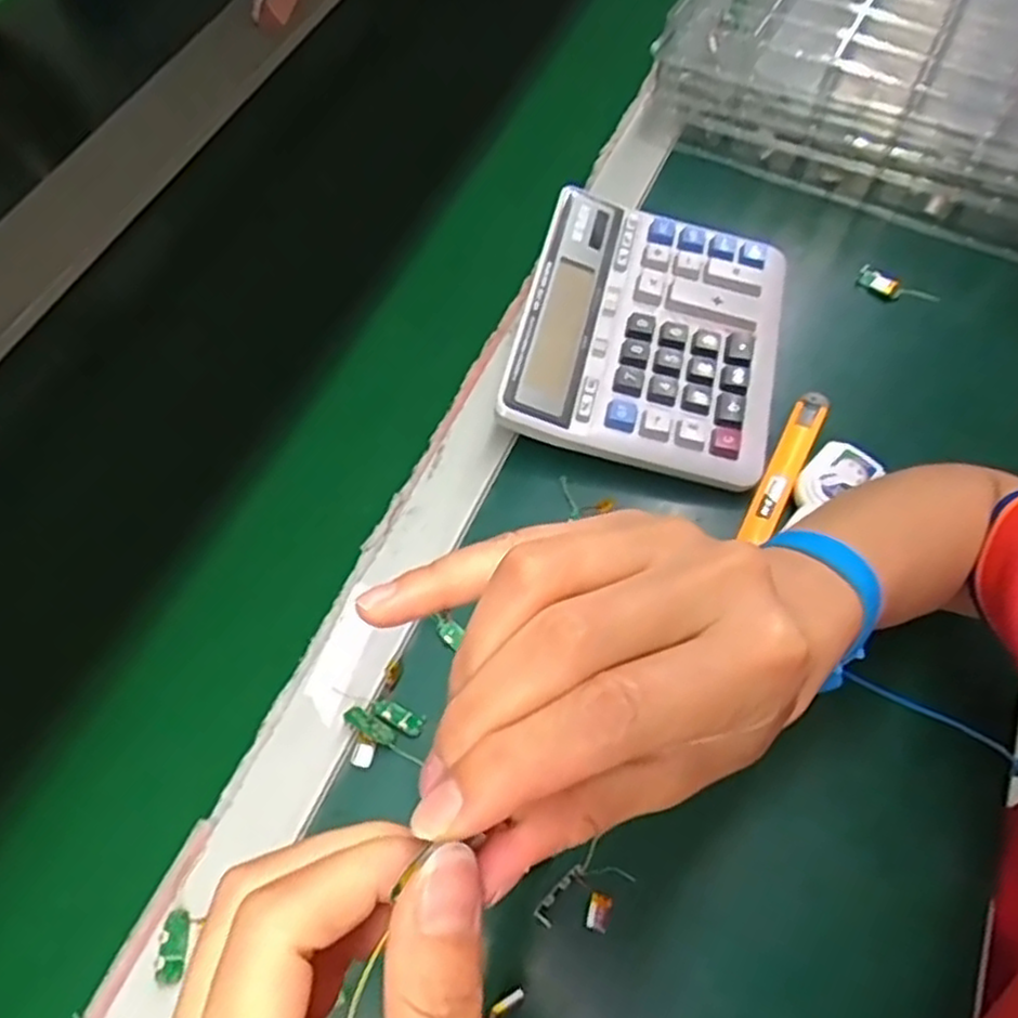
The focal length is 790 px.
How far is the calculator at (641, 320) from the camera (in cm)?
48.8
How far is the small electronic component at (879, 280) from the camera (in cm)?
53.6
